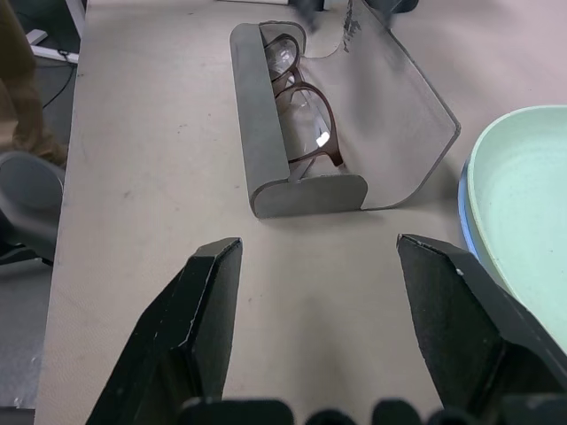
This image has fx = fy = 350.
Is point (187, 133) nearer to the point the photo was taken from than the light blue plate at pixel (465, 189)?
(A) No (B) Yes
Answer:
(A) No
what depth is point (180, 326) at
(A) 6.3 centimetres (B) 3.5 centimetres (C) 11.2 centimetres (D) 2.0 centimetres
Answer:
(A) 6.3 centimetres
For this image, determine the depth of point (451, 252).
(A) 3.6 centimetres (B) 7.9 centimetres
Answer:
(B) 7.9 centimetres
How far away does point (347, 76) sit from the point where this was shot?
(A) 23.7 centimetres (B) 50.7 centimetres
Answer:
(A) 23.7 centimetres
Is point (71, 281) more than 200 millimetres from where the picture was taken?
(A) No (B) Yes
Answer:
(A) No
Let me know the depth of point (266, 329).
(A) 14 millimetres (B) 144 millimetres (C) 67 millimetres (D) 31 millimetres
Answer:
(B) 144 millimetres
